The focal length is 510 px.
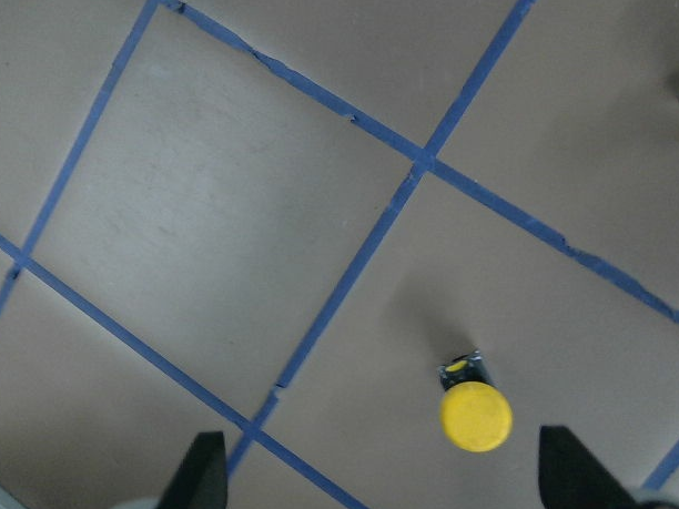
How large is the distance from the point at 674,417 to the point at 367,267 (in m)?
0.219

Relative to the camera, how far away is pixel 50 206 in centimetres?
42.3

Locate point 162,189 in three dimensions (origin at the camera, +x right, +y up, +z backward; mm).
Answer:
(-137, 51, -397)

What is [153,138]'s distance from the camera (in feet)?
1.299

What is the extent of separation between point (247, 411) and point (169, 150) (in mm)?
210

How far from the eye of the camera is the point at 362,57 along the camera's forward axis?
353 mm

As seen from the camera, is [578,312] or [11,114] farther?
[11,114]

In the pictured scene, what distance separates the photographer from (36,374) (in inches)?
17.30

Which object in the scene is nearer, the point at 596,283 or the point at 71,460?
the point at 596,283

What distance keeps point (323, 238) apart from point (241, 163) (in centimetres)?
8.4

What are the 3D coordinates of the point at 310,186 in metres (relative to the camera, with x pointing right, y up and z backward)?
(-0.021, 0.049, -0.369)

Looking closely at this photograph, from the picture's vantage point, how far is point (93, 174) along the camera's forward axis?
0.411 metres

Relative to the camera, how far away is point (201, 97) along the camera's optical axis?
384mm

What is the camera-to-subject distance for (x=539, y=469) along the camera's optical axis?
0.146 meters

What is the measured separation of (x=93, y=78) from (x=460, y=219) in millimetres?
304

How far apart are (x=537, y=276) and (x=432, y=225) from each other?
7.7cm

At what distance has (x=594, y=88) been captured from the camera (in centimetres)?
32.0

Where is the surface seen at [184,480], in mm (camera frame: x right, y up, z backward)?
(-36, -52, -118)

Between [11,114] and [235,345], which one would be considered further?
[11,114]

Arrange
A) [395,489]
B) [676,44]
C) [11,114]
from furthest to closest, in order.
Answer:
[11,114], [395,489], [676,44]

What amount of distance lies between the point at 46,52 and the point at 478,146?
0.349 meters

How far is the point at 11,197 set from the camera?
43.1 centimetres

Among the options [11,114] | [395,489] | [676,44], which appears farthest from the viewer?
[11,114]
